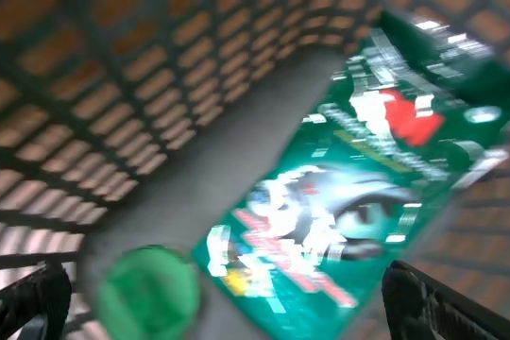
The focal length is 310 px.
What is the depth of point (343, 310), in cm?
23.3
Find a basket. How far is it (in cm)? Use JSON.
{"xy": [21, 113], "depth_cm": 14.2}
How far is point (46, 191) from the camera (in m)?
0.198
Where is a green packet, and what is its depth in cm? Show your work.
Location: (331, 208)
Endpoints: (247, 315), (440, 79)
Apparent size = sqrt((440 - 247)^2 + (315 - 79)^2) = 305 px
Physical size: about 25.5 cm
Depth = focal length * physical size / apparent size = 310 * 25.5 / 305 = 25.9 cm
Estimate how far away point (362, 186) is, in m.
0.256
